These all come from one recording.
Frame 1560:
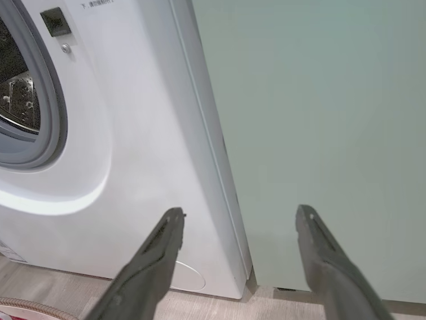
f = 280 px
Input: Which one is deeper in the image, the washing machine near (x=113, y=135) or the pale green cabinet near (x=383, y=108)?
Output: washing machine
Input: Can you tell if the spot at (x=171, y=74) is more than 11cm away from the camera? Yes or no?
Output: yes
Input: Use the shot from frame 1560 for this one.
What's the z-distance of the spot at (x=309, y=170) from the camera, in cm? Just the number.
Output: 26.3
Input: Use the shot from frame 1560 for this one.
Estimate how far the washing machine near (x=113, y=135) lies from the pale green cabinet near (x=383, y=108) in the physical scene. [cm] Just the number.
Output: 26.0
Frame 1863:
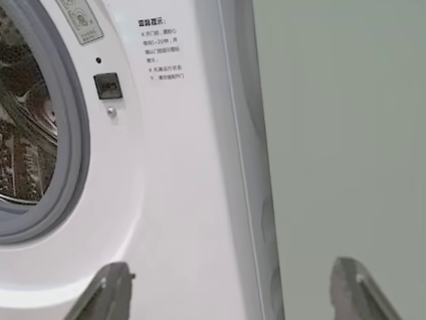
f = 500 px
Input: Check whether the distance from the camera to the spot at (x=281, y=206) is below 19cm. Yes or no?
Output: no
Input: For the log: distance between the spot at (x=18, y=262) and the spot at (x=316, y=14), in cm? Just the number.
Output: 44.1
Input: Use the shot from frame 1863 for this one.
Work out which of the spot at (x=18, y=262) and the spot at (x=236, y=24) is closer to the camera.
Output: spot at (x=236, y=24)
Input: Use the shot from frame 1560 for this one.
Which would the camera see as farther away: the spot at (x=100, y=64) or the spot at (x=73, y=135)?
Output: spot at (x=73, y=135)
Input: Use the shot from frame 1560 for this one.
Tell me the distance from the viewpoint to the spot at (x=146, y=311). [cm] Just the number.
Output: 6.9
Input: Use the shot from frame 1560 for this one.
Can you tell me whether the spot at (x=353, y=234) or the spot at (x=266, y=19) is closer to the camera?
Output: spot at (x=266, y=19)
